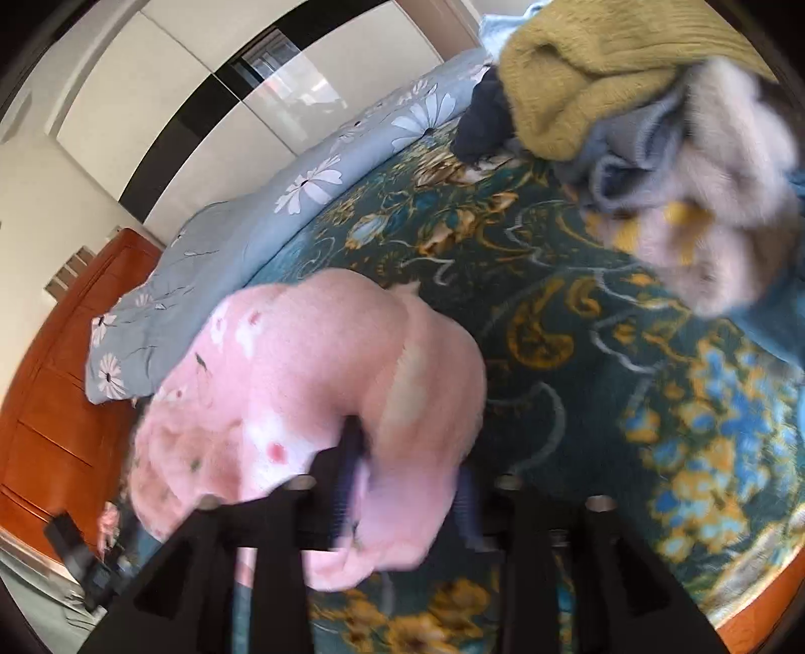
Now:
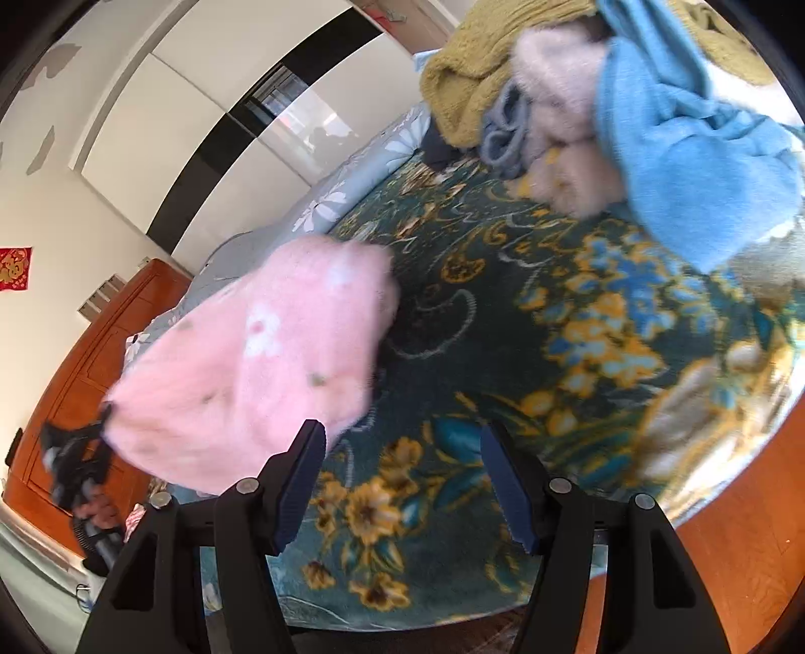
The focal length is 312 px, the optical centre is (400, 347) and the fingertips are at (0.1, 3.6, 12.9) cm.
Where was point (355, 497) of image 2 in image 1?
[398, 626]
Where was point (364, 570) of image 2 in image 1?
out of view
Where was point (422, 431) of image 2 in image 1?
[489, 578]
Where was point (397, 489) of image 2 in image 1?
[454, 630]
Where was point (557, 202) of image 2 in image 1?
[677, 283]
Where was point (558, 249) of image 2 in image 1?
[670, 352]
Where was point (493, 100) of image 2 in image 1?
[617, 113]
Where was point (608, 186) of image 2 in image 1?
[747, 294]
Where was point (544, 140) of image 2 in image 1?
[678, 196]
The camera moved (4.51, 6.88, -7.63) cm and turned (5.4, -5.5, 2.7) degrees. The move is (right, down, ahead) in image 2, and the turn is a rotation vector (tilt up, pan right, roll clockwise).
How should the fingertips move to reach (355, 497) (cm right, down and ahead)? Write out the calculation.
Match in image 1: (398, 626)
Lens distortion: too large to triangulate
Depth by eye ≈ 17.9 cm
Right of the camera ≈ -2.8 cm
Down from the camera ≈ 9.4 cm
Offset = (right, down, depth) − fingertips = (-2.8, 9.4, 17.9) − (0.1, 3.6, 12.9) = (-2.9, 5.8, 5.0) cm
If I closed now, would that point be between the fingertips? no
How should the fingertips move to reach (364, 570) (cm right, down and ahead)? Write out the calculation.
Match in image 1: out of view, so can't triangulate
Depth by eye ≈ 14.6 cm
Right of the camera ≈ -2.1 cm
Down from the camera ≈ 12.9 cm
Offset = (right, down, depth) − fingertips = (-2.1, 12.9, 14.6) − (0.1, 3.6, 12.9) = (-2.2, 9.3, 1.7) cm
If I closed now, would that point be between the fingertips? no
